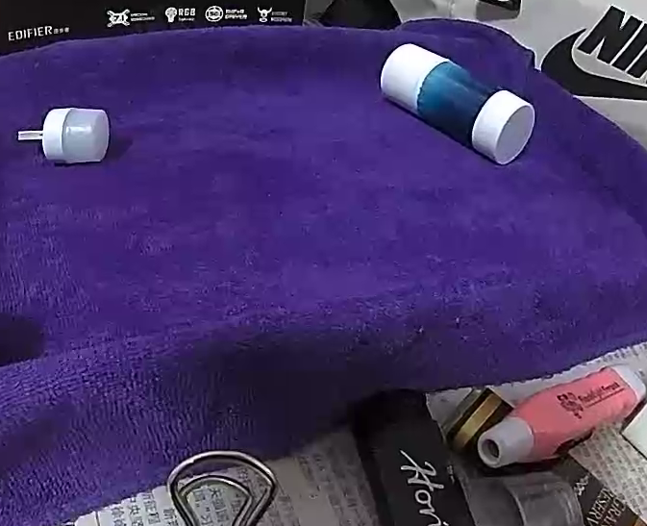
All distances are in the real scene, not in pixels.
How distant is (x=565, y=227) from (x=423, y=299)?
0.147 meters

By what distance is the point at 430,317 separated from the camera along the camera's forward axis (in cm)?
14.2

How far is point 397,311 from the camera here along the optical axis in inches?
5.40

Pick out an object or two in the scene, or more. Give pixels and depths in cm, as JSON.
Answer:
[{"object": "purple towel", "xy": [273, 274], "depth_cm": 18.7}, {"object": "small white cap", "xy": [76, 135], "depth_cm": 21.4}, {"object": "blue-and-white bottle", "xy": [456, 103], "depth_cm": 28.3}]

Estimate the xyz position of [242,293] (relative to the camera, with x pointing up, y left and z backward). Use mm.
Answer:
(-9, 24, -177)

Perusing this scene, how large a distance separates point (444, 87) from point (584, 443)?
18.6cm

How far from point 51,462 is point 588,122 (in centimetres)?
31.7

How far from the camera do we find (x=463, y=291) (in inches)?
5.78

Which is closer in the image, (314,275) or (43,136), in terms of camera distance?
(314,275)

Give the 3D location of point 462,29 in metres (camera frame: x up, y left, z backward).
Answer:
(0.155, -0.093, -0.357)

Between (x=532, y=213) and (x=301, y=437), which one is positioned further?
(x=532, y=213)

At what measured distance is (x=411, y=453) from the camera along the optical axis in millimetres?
137

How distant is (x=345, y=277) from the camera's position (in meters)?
0.192

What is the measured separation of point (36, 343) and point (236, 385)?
6.6cm

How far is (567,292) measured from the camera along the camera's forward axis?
163 millimetres

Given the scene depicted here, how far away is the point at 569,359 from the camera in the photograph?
184 mm

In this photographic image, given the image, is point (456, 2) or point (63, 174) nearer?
point (63, 174)

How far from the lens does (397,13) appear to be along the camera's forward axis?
1.436 ft
